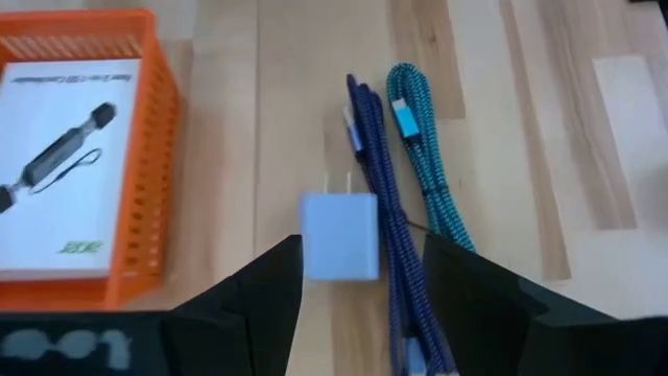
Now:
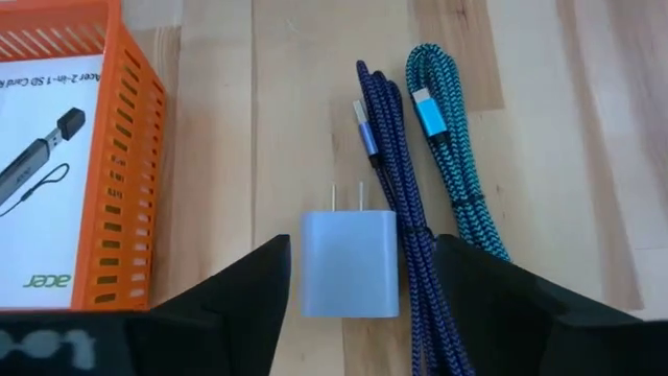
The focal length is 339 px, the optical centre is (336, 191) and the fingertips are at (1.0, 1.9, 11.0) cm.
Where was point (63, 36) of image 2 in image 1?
[96, 42]
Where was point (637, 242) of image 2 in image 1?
[567, 226]
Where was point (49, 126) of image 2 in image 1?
[82, 118]
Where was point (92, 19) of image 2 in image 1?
[124, 30]
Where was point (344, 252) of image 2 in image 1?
[334, 227]
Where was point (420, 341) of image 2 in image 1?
[396, 310]
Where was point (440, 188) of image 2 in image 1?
[413, 178]
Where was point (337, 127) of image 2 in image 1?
[328, 128]
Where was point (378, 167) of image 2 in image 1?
[362, 161]
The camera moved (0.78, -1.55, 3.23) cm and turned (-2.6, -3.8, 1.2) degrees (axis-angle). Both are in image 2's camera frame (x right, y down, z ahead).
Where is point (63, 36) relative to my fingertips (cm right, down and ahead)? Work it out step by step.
In image 1: (96, 42)
Lens distortion: small
With the camera's turn undone = (96, 42) rotated by (2.6, 3.8, -1.2) degrees = (121, 35)
Shift in x = 121 - 63 = 58 px
Pixels from centre = 121 - 336 = -215 px
Depth = (focal length * move right - pixels from centre * move ahead) / shift = (339 * 0.78 - (-215) * 3.23) / 58 = (264.42 - (-694.45)) / 58 = 958.87 / 58 = 16.5 cm
Right of the camera: about -13.5 cm
Down from the camera: about -7.7 cm
From the fingertips = (right, down, depth) - fingertips = (-13.5, -7.7, 16.5) - (1.0, 1.9, 11.0) = (-14.5, -9.6, 5.5) cm
If I closed now, would that point be between the fingertips? no
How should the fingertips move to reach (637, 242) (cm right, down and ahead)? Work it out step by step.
In image 1: (567, 226)
Lens distortion: small
With the camera's turn undone = (567, 226) rotated by (2.6, 3.8, -1.2) degrees = (601, 207)
Shift in x = 601 - 637 = -36 px
Pixels from centre = 601 - 336 = 265 px
Depth = (focal length * move right - pixels from centre * move ahead) / shift = (339 * 0.78 - 265 * 3.23) / (-36) = (264.42 - 855.95) / (-36) = -591.53 / (-36) = 16.4 cm
Right of the camera: about 14.8 cm
Down from the camera: about 2.5 cm
From the fingertips = (right, down, depth) - fingertips = (14.8, 2.5, 16.4) - (1.0, 1.9, 11.0) = (13.8, 0.6, 5.4) cm
If I closed now, would that point be between the fingertips? no
